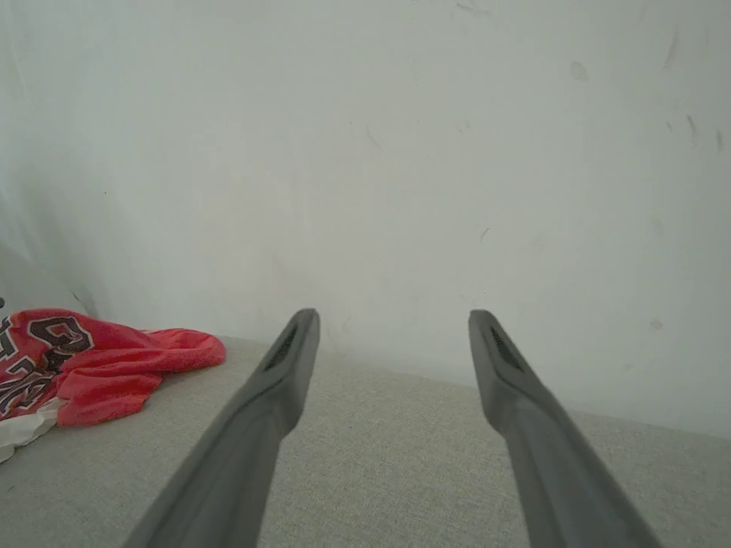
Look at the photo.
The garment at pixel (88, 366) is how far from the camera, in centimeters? 38.1 centimeters
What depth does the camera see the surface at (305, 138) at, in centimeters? 44.8 centimeters
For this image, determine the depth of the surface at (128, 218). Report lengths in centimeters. 75.0 centimeters
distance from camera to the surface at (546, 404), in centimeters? 7.0 centimeters
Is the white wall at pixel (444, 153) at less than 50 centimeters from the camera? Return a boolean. true
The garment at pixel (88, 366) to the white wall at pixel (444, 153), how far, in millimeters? 404 millimeters
